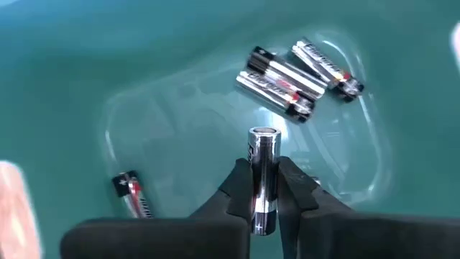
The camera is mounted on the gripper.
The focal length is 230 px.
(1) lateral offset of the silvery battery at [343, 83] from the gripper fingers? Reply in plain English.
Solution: Should be 5.6 centimeters right.
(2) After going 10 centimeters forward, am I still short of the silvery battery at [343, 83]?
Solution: no
